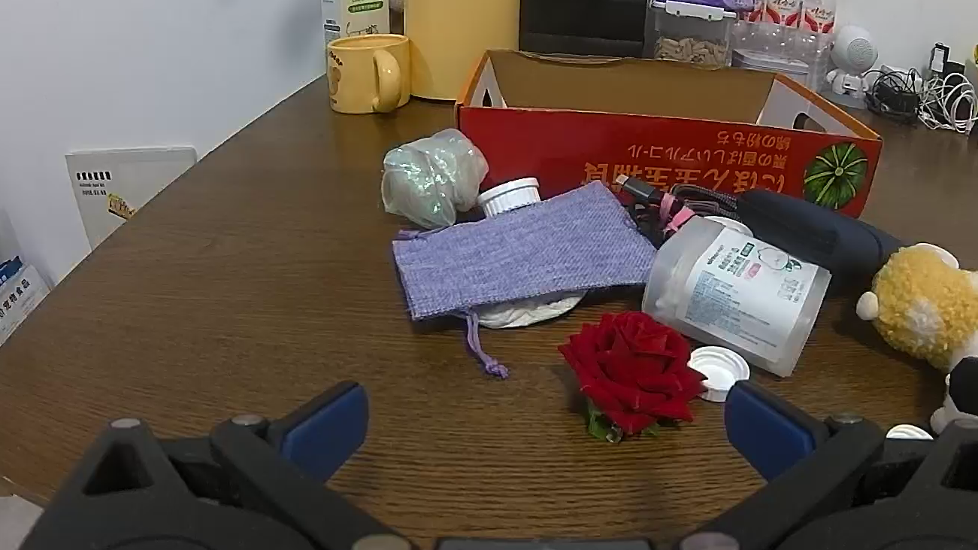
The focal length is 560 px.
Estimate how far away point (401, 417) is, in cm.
22.6
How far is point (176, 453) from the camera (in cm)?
7.7
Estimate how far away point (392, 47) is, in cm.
56.8
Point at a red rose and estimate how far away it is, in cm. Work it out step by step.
Position in the image: (631, 369)
Opposite edges: (611, 314), (656, 426)
Apparent size = √((656 − 611)² + (426 − 314)²) = 121 px
Real size ≈ 5.2 cm
Distance = focal length × real size / apparent size = 560 × 5.2 / 121 = 24.1 cm
